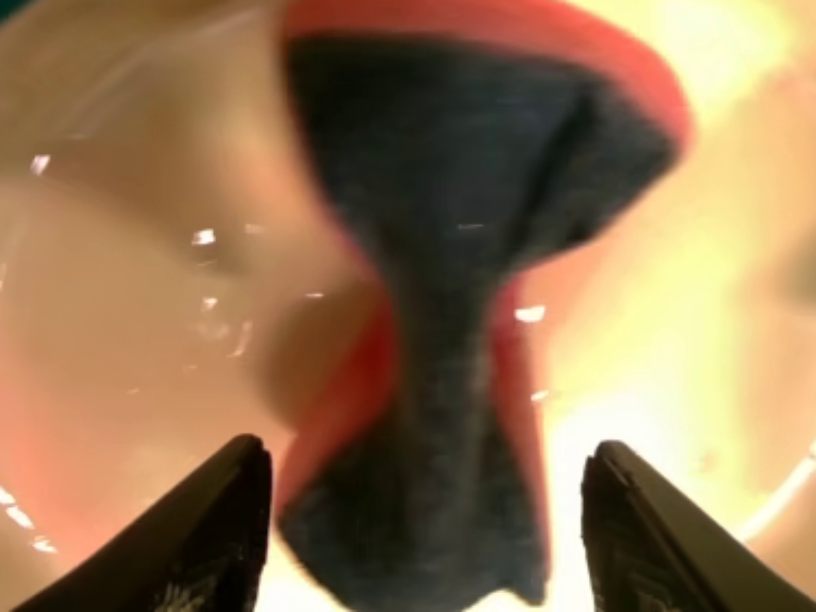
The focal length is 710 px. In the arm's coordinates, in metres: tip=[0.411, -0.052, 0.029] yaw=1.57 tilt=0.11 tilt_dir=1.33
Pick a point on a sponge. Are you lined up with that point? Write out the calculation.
Sponge: at (460, 175)
Going straight down, the gripper lands at: (422, 473)
Gap right in the picture: about 0.004 m
Gap up in the picture: about 0.043 m
Picture right, in the arm's axes = (cos(yaw), sin(yaw)) = (cos(1.57), sin(1.57)) = (0.001, 1.000)
Picture up, in the arm's axes = (-sin(yaw), cos(yaw)) = (-1.000, 0.001)
Move = gap right * picture right + gap up * picture up = 0.004 * (0.001, 1.000) + 0.043 * (-1.000, 0.001) = (-0.043, 0.004) m
Goal = tip + move = (0.411, -0.052) + (-0.043, 0.004) = (0.368, -0.048) m
Length of the move = sqrt((-0.043)^2 + 0.004^2) = 0.043 m
Lined up (within 0.02 m)? 0.043 >= 0.02, so no
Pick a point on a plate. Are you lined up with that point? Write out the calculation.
Plate: at (57, 329)
Going straight down, the gripper lands at: (422, 473)
Gap right in the picture: about -0.057 m
Gap up in the picture: about 0.006 m
Picture right, in the arm's axes = (cos(yaw), sin(yaw)) = (cos(1.57), sin(1.57)) = (0.001, 1.000)
Picture up, in the arm's axes = (-sin(yaw), cos(yaw)) = (-1.000, 0.001)
Move = gap right * picture right + gap up * picture up = -0.057 * (0.001, 1.000) + 0.006 * (-1.000, 0.001) = (-0.006, -0.057) m
Goal = tip + move = (0.411, -0.052) + (-0.006, -0.057) = (0.405, -0.109) m
Length of the move = sqrt((-0.006)^2 + (-0.057)^2) = 0.057 m
Lined up (within 0.02 m)? 0.057 >= 0.02, so no
